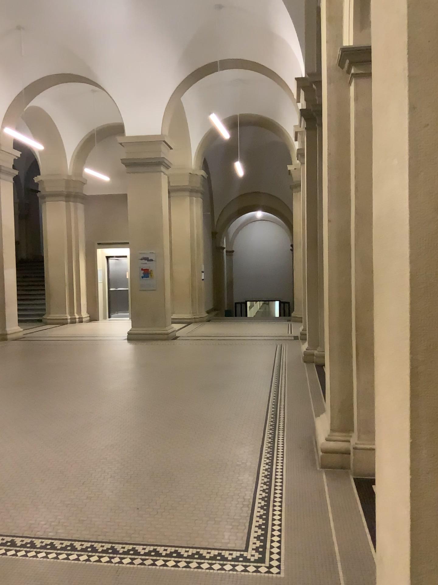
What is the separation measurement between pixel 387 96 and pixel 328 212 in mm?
2464

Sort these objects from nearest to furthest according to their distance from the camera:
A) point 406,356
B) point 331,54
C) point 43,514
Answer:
point 406,356 < point 43,514 < point 331,54

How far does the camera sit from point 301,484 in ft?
11.5

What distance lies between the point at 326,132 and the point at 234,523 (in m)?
2.96

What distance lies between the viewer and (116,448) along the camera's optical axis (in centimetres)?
427

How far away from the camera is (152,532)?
2.91 meters

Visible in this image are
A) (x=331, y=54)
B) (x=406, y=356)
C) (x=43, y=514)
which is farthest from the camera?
(x=331, y=54)

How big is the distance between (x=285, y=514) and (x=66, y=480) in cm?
167

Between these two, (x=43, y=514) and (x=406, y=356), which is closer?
(x=406, y=356)

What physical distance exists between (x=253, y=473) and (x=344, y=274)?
5.52 feet

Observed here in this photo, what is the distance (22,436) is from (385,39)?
14.4 ft

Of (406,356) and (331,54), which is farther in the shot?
(331,54)

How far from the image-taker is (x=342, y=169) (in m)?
3.76

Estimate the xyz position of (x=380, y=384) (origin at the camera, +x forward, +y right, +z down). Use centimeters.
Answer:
(145, 49, 29)

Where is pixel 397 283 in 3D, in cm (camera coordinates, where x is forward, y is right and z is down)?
(139, 51, -1)

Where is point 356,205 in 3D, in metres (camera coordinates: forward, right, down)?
(3.63, 1.03, -0.60)

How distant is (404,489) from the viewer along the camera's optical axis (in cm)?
133

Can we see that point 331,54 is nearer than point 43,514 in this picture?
No

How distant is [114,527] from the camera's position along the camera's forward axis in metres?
2.97

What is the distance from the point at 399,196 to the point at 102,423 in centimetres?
427

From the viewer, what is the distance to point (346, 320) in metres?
3.77

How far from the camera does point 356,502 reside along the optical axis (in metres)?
3.19

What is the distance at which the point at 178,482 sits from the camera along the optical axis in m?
3.58
